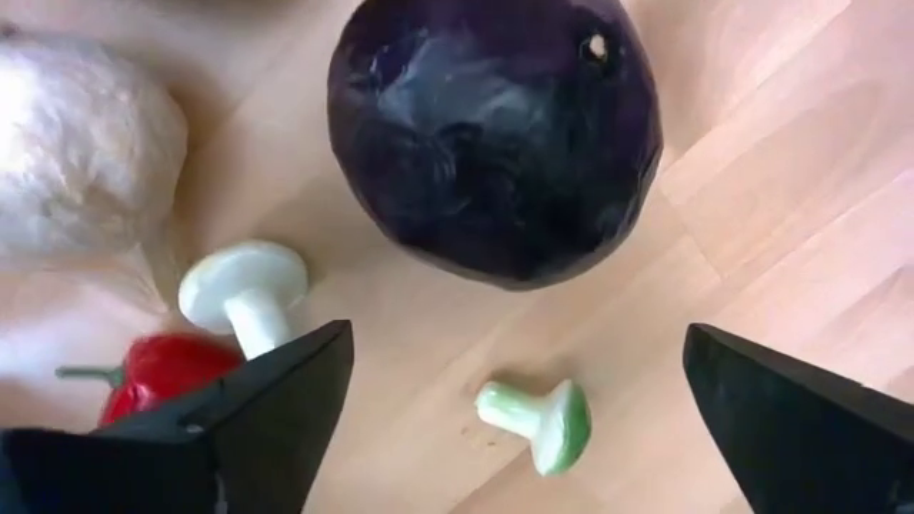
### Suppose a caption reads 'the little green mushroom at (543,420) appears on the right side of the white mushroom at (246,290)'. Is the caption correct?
yes

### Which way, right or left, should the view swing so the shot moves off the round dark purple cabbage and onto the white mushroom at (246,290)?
left

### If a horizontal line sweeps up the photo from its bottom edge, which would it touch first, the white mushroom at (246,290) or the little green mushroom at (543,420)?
the little green mushroom

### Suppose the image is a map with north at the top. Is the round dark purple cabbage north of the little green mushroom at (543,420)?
yes

